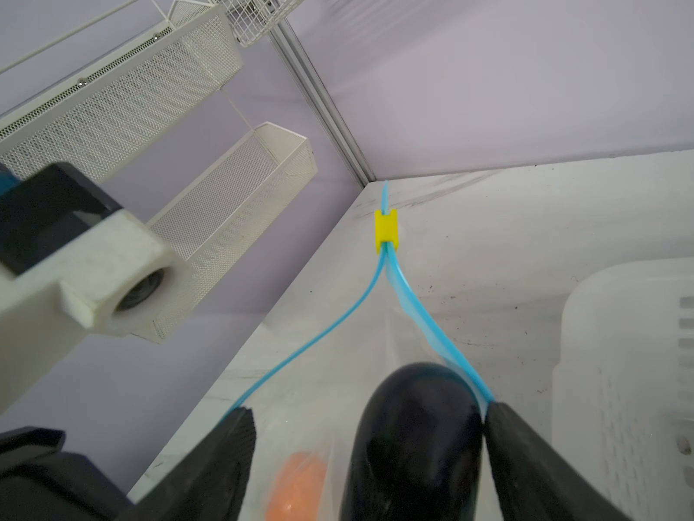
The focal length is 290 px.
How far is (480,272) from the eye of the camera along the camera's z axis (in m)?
0.34

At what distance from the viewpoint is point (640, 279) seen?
146mm

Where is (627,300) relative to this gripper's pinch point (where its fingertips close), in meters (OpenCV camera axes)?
(0.151, -0.027, 0.057)

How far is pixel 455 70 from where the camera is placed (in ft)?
1.33

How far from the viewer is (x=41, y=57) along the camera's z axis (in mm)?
373

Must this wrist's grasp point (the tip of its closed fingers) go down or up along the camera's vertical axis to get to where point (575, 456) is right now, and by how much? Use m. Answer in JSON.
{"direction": "down", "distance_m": 0.034}

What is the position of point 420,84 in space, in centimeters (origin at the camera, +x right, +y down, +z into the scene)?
(11.9, -26.6, 45.7)

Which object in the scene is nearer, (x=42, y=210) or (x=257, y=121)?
(x=42, y=210)

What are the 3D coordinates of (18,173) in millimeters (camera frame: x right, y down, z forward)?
(-303, -76, 291)

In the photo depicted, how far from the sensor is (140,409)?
1.630 ft

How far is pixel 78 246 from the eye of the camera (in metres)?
0.09

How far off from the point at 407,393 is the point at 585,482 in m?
0.04

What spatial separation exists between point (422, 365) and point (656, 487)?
20.0 centimetres

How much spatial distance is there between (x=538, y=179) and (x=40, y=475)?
476mm

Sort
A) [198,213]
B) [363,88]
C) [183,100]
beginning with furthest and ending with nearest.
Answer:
[363,88]
[198,213]
[183,100]

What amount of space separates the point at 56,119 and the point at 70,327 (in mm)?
298

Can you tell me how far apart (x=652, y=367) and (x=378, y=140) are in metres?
0.55

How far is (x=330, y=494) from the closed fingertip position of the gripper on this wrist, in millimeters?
241

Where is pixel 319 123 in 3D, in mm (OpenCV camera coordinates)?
(-56, -277, 631)

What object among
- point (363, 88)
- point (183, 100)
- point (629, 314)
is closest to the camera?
point (629, 314)

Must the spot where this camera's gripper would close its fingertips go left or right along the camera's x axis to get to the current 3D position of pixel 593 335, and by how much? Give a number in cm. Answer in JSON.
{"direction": "right", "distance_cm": 12.6}

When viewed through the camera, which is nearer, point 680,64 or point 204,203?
point 680,64

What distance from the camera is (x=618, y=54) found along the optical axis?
0.929 ft

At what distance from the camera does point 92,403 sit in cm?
46.3

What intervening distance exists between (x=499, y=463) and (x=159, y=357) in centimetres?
55.3

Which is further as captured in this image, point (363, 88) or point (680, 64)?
point (363, 88)

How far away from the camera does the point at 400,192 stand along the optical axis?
56.0 centimetres
